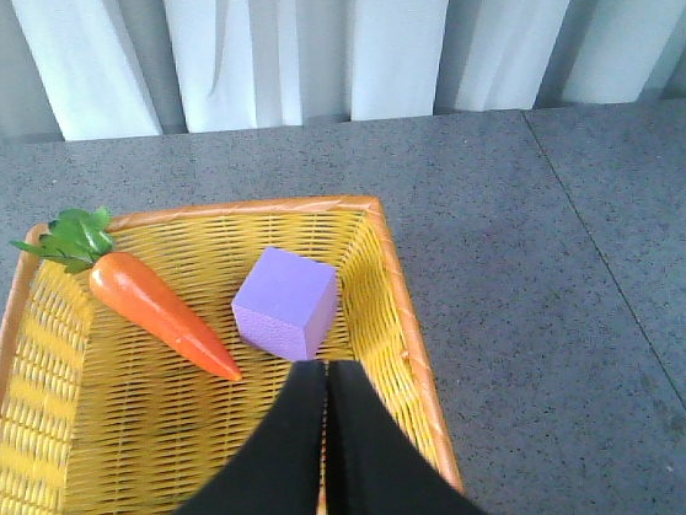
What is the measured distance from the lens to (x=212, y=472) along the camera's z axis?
0.420 metres

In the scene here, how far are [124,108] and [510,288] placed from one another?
16.56 inches

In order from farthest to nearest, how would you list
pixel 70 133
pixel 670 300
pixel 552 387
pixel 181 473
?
1. pixel 70 133
2. pixel 670 300
3. pixel 552 387
4. pixel 181 473

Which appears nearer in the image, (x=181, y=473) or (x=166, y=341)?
(x=181, y=473)

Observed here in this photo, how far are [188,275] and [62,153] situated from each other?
0.777 ft

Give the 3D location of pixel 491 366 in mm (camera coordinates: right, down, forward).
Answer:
(120, 88, 495)

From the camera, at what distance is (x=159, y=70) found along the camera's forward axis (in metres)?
0.619

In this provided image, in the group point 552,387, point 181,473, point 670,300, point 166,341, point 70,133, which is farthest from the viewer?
point 70,133

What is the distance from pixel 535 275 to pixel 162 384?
0.336m

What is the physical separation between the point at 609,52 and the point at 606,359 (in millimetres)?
362

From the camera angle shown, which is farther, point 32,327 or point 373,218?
point 373,218

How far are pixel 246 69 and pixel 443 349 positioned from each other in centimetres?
33.5

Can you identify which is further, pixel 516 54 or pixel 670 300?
pixel 516 54

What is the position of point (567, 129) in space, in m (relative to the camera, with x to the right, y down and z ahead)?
(0.251, -0.143, 0.690)

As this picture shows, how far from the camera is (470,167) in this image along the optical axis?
643 mm

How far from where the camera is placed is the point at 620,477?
44.2 cm

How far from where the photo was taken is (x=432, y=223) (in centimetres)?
59.1

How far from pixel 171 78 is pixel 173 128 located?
6.2 cm

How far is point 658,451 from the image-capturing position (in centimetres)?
45.5

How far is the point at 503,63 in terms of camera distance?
655mm

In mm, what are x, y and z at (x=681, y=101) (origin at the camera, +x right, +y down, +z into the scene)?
(399, -184, 733)

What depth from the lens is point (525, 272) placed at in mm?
558

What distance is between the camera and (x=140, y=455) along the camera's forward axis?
0.425 m
